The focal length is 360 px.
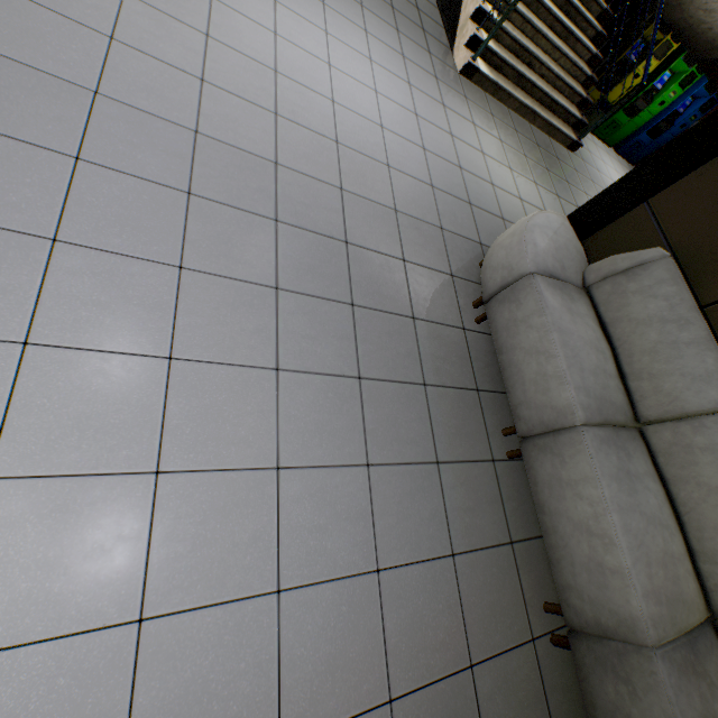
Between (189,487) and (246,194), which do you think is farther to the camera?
(246,194)

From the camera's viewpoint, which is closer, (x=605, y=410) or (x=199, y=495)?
(x=199, y=495)

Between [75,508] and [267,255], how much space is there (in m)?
1.50

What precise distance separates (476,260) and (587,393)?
1.58 metres

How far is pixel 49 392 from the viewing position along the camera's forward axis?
138 centimetres

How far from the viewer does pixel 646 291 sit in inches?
96.7

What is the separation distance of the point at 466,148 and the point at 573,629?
439cm

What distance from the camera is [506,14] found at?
169 inches

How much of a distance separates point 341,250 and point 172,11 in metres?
2.03

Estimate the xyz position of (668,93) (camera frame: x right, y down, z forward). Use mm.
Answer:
(5700, -4893, 6621)

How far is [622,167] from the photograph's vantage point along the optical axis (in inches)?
298

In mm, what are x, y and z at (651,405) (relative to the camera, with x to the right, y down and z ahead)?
(1879, 299, 2309)

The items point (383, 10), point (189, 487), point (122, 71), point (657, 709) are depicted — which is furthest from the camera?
point (383, 10)

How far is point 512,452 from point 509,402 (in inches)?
13.7

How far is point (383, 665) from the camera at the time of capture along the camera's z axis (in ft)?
5.29

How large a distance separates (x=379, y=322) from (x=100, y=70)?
2137 mm

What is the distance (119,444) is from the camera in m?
1.42

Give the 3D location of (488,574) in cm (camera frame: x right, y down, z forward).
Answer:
(75, 125, 208)

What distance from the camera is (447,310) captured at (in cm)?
279

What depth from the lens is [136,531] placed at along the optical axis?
1.35 m

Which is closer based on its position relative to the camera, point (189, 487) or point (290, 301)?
point (189, 487)

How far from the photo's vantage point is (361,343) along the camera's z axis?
7.34 ft

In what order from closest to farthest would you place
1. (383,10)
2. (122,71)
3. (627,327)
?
(122,71), (627,327), (383,10)
